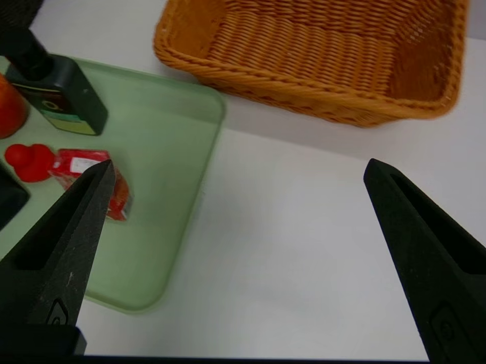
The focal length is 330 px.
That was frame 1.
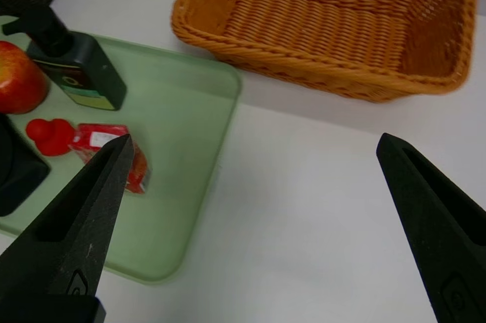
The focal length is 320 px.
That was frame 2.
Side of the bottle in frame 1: left.
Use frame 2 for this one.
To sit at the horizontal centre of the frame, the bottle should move right.
